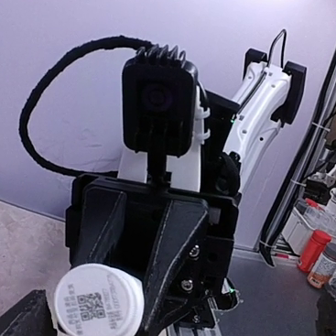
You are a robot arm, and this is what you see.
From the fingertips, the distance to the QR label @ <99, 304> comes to 0.027 m.
